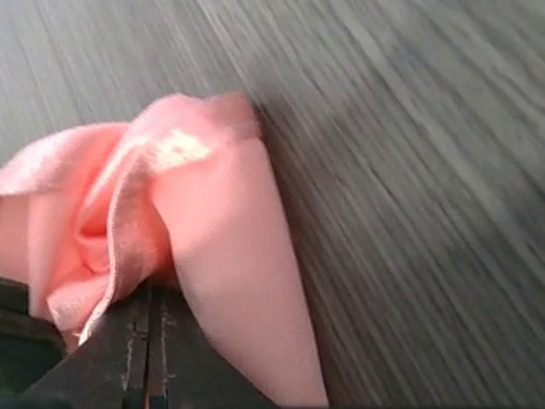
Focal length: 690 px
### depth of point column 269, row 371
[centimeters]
Point column 269, row 371 sits about 11.3 centimeters away.

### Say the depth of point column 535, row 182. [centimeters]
The camera is 8.2 centimeters from point column 535, row 182.

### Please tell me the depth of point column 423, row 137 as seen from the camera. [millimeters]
That's 94 millimeters.

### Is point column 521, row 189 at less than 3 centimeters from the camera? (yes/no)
no

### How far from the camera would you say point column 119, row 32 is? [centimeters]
The camera is 17.0 centimeters from point column 119, row 32.

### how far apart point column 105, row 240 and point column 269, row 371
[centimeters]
Just about 3.9 centimeters.

